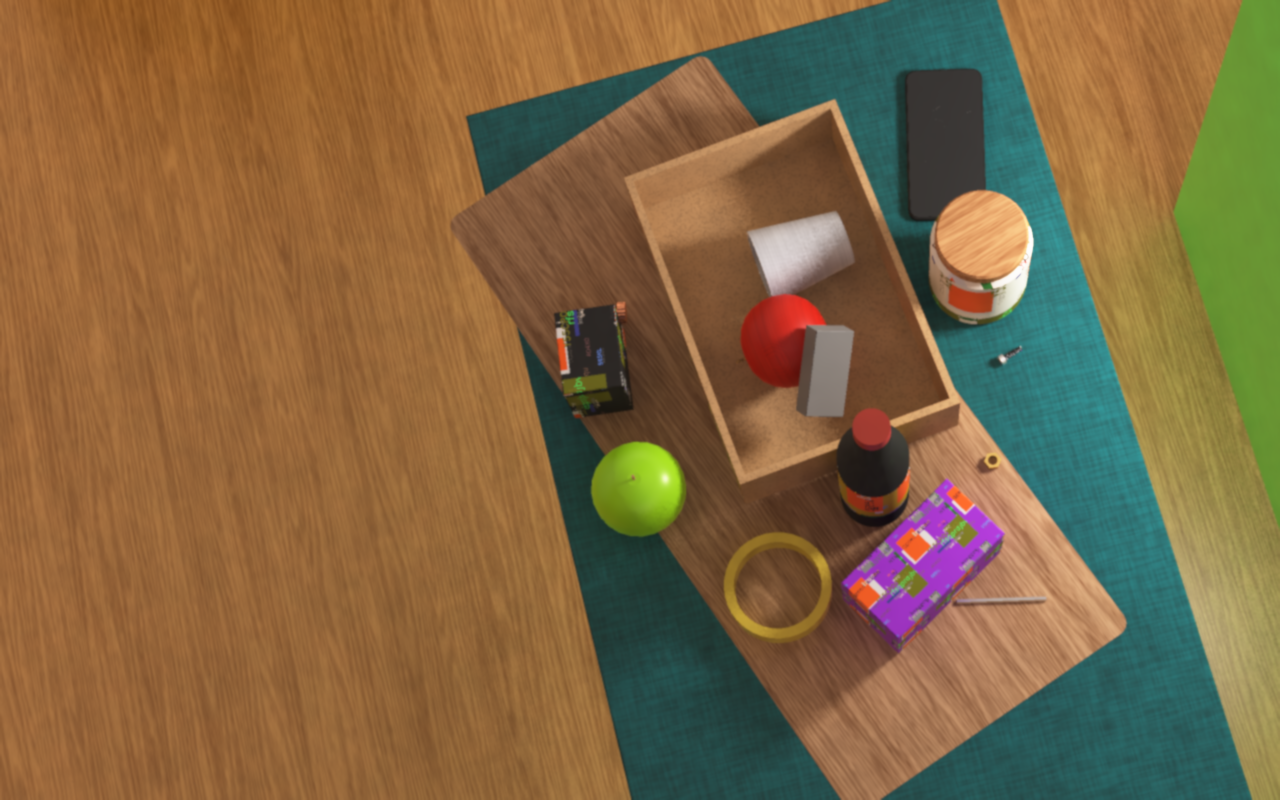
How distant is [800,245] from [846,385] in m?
0.14

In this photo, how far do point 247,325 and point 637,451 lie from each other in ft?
4.01

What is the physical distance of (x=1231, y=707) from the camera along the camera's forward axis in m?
2.85

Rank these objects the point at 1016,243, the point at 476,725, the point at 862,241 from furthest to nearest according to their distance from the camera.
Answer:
1. the point at 476,725
2. the point at 862,241
3. the point at 1016,243

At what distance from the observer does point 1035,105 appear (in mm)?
3080

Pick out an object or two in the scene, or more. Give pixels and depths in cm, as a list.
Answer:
- block (824, 370): 200.1 cm

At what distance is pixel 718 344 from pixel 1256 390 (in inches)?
38.69

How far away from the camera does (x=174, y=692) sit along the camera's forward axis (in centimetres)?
299.2

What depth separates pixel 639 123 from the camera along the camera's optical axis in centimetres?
217.3

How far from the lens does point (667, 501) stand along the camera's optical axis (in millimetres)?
2010

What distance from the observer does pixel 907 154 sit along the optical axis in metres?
2.13

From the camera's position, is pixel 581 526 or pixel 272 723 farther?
pixel 272 723

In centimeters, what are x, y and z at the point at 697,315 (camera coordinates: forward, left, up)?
(211.4, -5.2, 7.6)

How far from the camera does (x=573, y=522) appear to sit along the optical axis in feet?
6.82

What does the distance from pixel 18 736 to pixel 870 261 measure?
1451 mm

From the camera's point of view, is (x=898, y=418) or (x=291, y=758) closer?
(x=898, y=418)

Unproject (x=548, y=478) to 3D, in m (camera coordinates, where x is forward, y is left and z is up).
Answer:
(3.015, 0.118, -0.101)

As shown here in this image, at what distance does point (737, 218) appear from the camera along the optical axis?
7.004 feet
